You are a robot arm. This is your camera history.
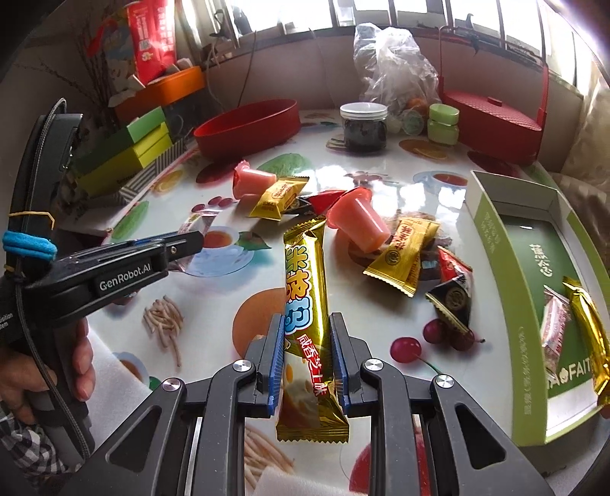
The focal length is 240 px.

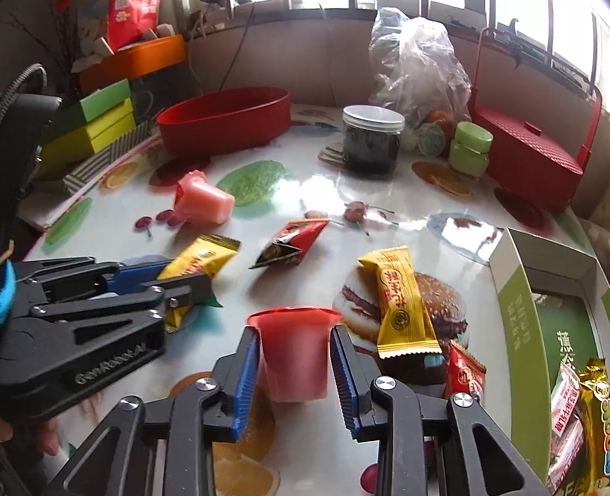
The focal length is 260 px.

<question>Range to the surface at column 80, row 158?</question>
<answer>0.335 metres from the camera.</answer>
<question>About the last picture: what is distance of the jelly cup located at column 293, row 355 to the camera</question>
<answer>Maybe 0.101 metres.</answer>
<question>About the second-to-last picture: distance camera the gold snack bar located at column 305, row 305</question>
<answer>Looks like 0.114 metres.</answer>
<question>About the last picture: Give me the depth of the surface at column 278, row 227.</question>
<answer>0.215 metres, roughly.</answer>
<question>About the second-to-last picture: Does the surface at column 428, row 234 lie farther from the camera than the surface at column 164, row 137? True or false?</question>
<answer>False.</answer>
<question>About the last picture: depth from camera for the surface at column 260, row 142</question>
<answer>0.333 metres.</answer>
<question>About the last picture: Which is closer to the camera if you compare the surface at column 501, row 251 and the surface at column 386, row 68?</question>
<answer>Looks like the surface at column 501, row 251.</answer>
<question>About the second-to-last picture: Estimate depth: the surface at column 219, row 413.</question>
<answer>Close to 0.054 metres.</answer>
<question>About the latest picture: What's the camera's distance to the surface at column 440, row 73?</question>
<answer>Maybe 0.263 metres.</answer>
